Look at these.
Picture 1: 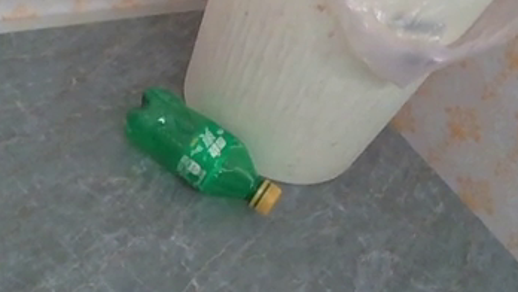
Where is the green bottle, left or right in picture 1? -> Left.
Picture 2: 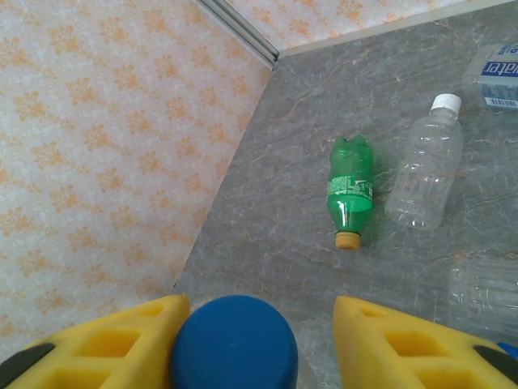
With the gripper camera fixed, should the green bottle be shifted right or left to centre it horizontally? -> Left.
